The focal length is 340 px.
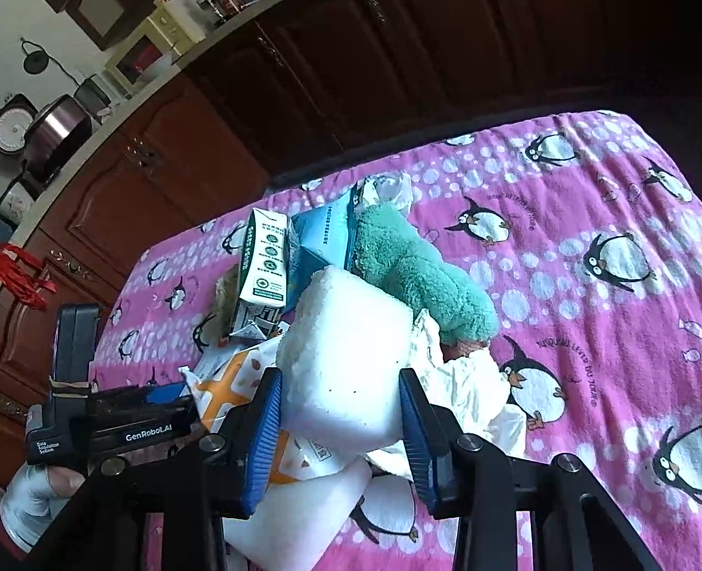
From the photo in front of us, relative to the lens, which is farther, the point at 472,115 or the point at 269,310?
the point at 472,115

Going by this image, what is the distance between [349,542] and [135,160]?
1.15 m

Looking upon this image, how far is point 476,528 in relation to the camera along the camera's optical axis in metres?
0.05

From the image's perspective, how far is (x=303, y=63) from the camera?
3.358 ft

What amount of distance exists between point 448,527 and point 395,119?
50.81 inches

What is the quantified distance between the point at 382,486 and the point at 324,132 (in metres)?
1.32

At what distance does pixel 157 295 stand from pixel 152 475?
1.531ft

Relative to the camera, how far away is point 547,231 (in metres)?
0.23

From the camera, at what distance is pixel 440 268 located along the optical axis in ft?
0.64

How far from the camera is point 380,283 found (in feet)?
0.71

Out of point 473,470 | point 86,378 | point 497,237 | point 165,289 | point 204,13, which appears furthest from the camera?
point 204,13

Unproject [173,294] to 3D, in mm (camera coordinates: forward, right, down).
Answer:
(434, -250, 12)

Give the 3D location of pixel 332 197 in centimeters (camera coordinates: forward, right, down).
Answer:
(38.1, -2.1, -10.1)

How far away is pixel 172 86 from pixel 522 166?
128.9 centimetres

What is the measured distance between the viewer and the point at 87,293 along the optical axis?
73.5 centimetres

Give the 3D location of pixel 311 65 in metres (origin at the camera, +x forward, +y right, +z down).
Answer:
(1.030, -0.130, -0.788)

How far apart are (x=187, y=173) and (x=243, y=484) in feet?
4.11

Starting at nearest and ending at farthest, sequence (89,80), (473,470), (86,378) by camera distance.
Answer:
(473,470)
(86,378)
(89,80)

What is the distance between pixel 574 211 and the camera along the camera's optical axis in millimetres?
224

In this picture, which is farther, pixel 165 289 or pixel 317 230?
pixel 165 289

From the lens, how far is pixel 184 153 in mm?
1068

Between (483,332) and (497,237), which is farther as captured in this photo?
(497,237)

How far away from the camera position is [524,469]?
0.221 feet
